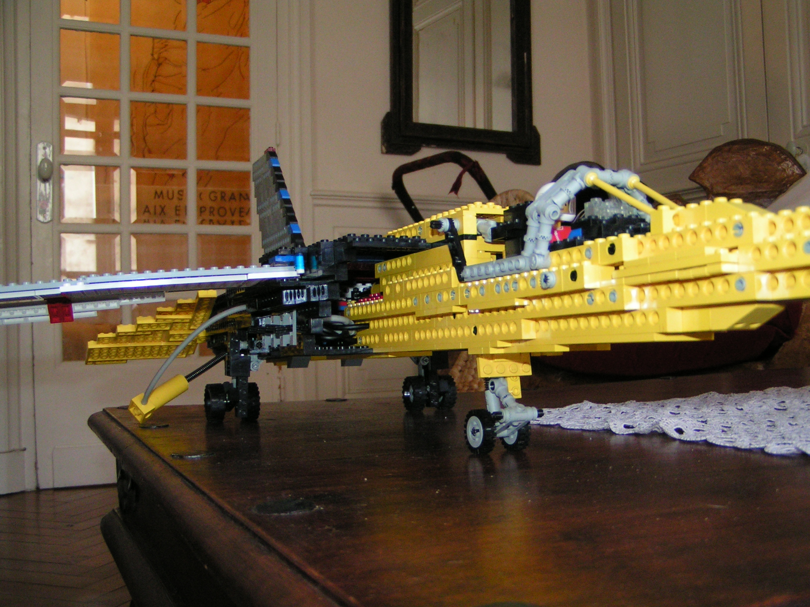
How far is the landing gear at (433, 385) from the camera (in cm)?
77.0
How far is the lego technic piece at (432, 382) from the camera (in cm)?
77.0
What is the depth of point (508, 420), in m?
0.470
